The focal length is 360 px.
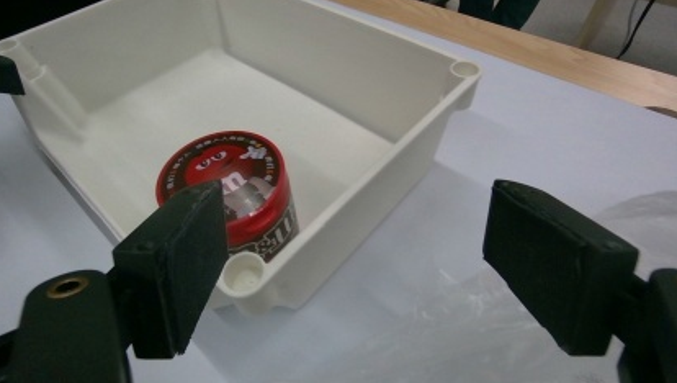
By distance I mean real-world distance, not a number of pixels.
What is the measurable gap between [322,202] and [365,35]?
124 mm

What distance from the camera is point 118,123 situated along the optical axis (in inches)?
12.47

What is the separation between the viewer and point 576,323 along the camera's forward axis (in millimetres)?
66

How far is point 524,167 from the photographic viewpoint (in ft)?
0.882

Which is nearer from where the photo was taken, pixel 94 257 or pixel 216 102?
pixel 94 257

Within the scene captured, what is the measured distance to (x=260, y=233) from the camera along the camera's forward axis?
166 mm

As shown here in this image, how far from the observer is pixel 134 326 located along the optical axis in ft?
0.221

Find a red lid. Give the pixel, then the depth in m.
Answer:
[234, 190], 0.166 m

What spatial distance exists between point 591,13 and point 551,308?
157.6 cm

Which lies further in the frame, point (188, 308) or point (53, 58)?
point (53, 58)

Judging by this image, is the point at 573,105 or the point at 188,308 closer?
the point at 188,308

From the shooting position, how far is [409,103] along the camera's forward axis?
0.261 m

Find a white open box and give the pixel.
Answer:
[416,149]

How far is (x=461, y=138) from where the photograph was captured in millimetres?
293

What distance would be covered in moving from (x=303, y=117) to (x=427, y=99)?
11.4 centimetres

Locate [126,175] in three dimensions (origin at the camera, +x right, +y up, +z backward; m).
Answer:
(-0.169, 0.012, -0.281)

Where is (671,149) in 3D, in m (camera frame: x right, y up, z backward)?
(0.255, 0.032, -0.272)

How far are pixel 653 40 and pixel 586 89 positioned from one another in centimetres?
173.3

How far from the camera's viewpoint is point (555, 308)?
7.0 cm
